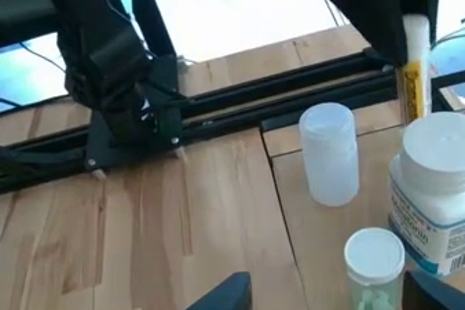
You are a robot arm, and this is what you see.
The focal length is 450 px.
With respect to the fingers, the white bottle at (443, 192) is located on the right.
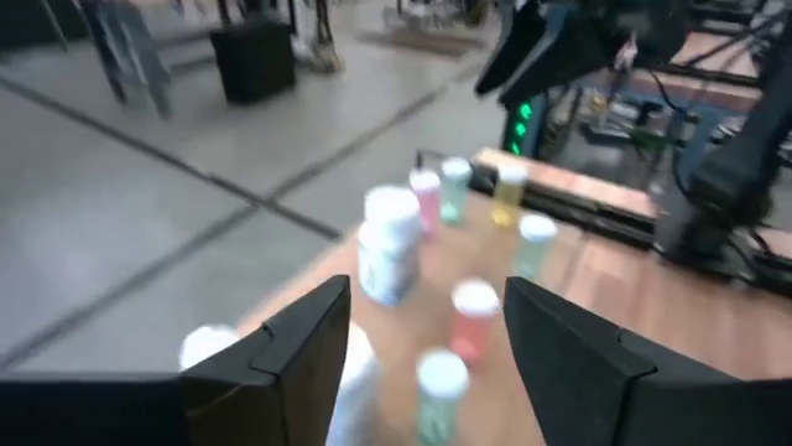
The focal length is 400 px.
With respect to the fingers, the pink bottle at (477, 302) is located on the right.
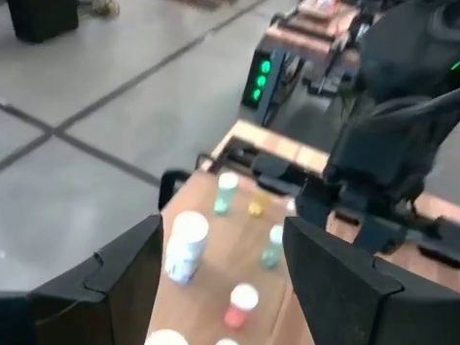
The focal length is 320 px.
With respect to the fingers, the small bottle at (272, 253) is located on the right.
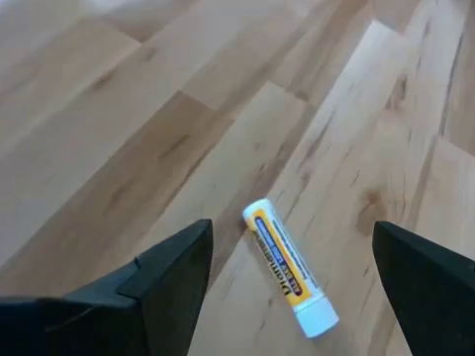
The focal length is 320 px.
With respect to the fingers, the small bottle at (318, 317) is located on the right.
